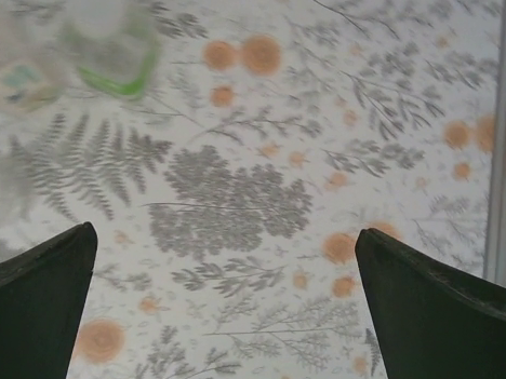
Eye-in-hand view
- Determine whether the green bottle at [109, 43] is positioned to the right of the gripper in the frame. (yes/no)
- no
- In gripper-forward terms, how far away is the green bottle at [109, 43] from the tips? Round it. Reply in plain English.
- The green bottle at [109, 43]: 6 inches.
